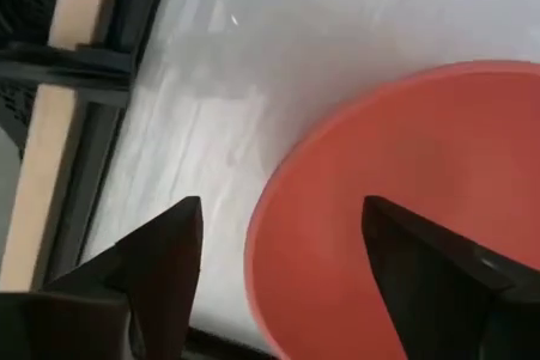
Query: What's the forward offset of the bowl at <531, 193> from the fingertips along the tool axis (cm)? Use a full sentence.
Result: The approach depth from the fingertips to the bowl at <531, 193> is about 6.4cm.
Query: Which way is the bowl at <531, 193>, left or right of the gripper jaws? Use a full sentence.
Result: Compared with the jaws, the bowl at <531, 193> is off to the right.
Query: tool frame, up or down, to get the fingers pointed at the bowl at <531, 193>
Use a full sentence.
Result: For pointing at the bowl at <531, 193>, the required vertical shift in the gripper's frame is down.
